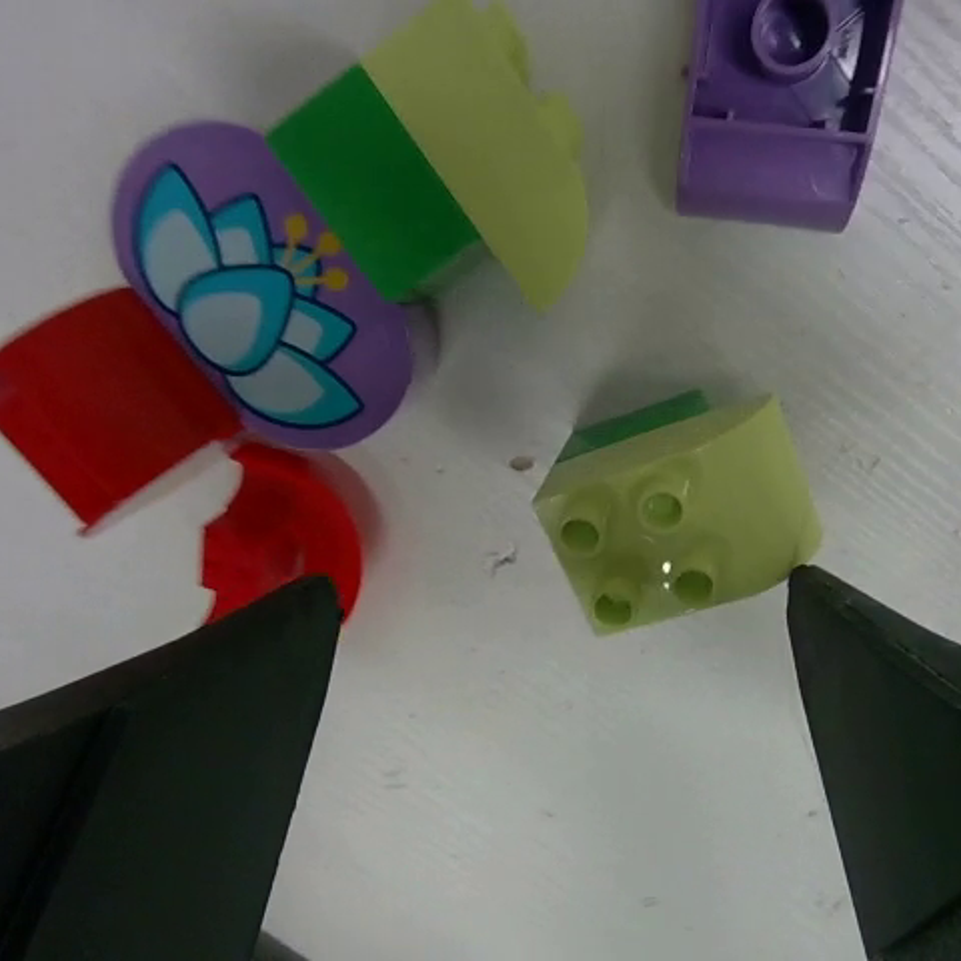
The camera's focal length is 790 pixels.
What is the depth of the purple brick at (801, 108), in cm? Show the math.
Real size ≈ 3.1 cm
Edge pixels: (686, 95), (877, 118)
Size in pixels = √((877 − 686)² + (118 − 95)²) = 192 px
Distance from the camera = focal length × real size ÷ size in pixels = 790 × 3.1 ÷ 192 = 12.8 cm
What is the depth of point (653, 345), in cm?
16.9
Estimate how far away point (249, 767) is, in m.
0.11
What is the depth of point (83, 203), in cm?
17.7
